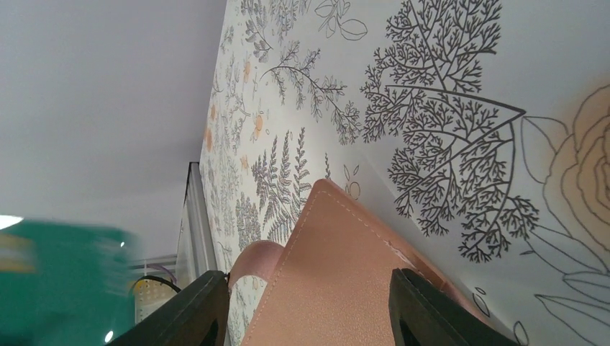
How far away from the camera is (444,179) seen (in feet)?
0.297

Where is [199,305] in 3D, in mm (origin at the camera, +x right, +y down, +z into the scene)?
(-25, 31, 73)

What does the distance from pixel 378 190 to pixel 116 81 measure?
39.2cm

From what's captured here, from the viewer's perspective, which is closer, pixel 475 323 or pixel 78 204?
pixel 475 323

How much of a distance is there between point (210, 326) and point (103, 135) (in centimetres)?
43.9

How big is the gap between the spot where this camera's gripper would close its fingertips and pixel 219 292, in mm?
28

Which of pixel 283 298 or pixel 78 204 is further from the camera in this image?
pixel 78 204

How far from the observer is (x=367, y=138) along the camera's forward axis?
0.399 ft

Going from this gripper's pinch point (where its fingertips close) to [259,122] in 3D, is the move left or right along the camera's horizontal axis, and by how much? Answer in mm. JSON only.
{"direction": "left", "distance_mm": 37}

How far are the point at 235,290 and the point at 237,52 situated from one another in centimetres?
22.1

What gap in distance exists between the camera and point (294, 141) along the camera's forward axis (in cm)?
17.8

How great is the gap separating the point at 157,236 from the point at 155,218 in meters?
0.060

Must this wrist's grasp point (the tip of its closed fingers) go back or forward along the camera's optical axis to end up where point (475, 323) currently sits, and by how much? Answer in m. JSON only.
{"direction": "back", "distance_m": 0.036}

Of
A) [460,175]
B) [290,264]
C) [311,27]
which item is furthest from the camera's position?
[311,27]

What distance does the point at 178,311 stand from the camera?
66 millimetres

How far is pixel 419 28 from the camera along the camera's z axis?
0.099 metres

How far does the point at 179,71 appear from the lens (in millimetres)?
395

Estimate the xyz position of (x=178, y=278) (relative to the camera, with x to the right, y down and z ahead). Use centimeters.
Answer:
(-25.9, 20.8, 62.4)

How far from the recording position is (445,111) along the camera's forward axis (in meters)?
0.091

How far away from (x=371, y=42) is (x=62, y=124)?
17.24 inches

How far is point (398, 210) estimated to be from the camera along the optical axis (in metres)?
0.107

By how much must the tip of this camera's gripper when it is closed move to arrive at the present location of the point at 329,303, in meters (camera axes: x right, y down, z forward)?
(0.007, 0.018, 0.029)

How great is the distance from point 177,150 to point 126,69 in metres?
0.143

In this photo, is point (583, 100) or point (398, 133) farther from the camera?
point (398, 133)

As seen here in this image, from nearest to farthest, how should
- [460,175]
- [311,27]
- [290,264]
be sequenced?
[460,175]
[290,264]
[311,27]

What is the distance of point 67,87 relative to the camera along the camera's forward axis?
0.366 metres

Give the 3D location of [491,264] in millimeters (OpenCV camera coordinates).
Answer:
(47, 23, 78)
